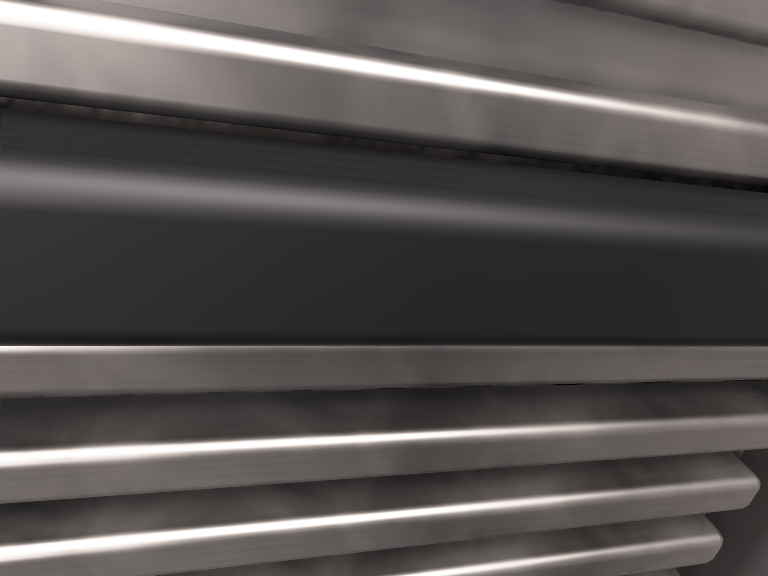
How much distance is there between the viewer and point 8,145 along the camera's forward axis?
137 millimetres

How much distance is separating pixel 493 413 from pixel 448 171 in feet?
0.409

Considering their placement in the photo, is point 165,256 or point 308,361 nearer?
point 165,256

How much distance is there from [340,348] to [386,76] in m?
0.091

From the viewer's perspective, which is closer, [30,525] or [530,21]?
[530,21]

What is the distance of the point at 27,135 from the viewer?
0.145 meters

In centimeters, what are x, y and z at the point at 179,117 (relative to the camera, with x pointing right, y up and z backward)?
(-5.4, 4.5, -16.4)

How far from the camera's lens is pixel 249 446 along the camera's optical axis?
0.743 feet

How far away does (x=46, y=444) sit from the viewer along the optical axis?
20.7 centimetres

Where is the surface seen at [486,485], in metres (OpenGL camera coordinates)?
(0.049, -0.094, -0.295)

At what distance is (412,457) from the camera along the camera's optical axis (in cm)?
25.1

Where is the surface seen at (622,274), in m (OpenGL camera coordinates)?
(0.073, 0.004, -0.190)

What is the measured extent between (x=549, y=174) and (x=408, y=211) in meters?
0.067

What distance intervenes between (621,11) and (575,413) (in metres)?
0.170

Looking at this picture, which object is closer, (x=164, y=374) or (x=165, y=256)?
(x=165, y=256)

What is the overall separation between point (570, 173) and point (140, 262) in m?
0.141

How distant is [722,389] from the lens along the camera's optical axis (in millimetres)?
324

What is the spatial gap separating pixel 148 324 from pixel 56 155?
0.044 m

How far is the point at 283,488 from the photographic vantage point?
269 millimetres

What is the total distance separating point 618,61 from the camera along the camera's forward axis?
0.686 feet

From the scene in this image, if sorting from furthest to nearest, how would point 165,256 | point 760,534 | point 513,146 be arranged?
point 760,534 → point 513,146 → point 165,256

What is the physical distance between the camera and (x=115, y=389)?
7.76 inches

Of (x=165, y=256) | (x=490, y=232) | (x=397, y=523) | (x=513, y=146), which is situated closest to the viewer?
(x=165, y=256)
